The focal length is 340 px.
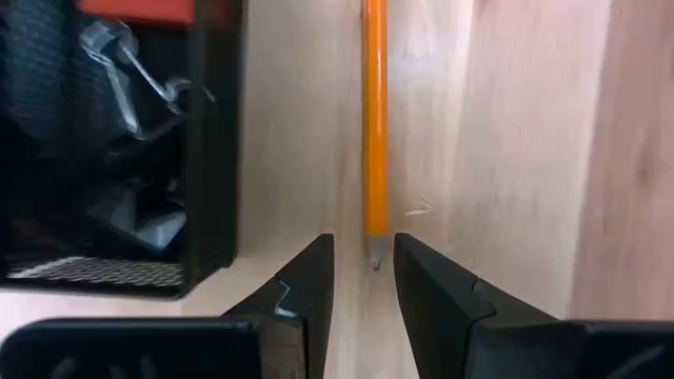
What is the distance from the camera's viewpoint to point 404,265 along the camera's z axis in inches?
3.60

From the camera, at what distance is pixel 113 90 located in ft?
0.362

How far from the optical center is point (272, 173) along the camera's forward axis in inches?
4.65

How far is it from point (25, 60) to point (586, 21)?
181 millimetres

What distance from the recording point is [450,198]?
117 millimetres

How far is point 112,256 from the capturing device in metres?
0.111

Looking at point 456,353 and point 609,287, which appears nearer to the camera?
point 456,353

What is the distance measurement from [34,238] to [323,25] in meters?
0.115

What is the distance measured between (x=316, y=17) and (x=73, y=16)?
0.260ft

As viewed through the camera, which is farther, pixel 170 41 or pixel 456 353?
pixel 170 41

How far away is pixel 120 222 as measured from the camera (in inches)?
4.34

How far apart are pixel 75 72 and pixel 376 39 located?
0.098m

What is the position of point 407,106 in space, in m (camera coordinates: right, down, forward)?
(0.023, -0.029, 0.115)

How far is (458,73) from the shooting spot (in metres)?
0.114

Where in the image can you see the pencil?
[375,125]

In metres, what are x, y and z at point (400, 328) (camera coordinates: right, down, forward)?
(0.022, 0.048, 0.120)

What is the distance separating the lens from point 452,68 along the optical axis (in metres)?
0.114
